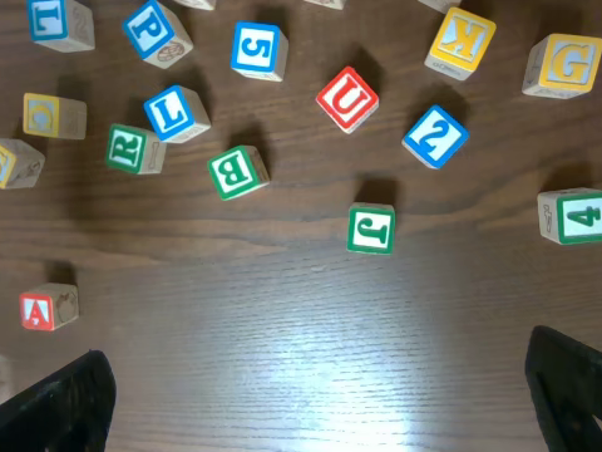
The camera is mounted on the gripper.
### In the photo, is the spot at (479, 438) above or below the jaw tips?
below

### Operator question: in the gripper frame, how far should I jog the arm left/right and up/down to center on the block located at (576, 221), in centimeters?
16.6 centimeters to the right and 3.1 centimeters down

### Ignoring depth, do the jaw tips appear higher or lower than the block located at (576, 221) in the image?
lower

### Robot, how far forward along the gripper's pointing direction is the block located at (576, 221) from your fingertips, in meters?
~0.156 meters

